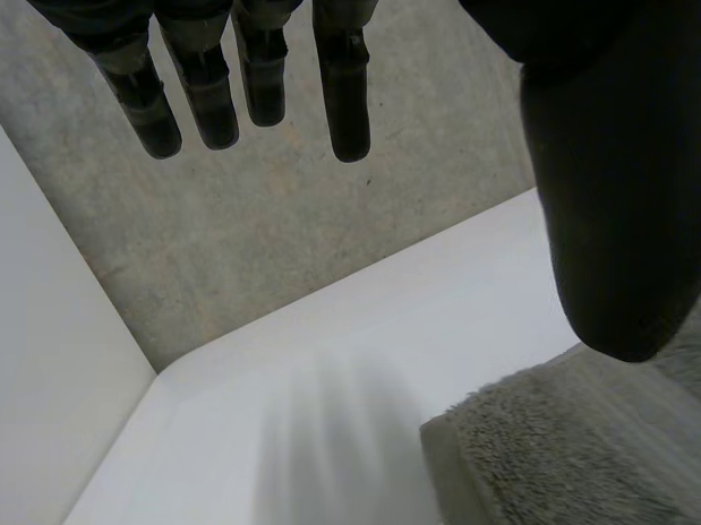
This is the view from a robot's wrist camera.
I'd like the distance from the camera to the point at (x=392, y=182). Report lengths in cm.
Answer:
~57.7 centimeters.
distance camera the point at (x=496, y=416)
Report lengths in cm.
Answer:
~22.9 centimeters.
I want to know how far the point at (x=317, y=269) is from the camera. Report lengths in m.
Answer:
~0.589 meters.
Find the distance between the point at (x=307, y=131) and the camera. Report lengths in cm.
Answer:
~55.0 centimeters.
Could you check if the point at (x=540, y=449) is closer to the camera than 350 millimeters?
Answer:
Yes.
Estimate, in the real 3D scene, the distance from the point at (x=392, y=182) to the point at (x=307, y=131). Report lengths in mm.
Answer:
~125 millimeters.
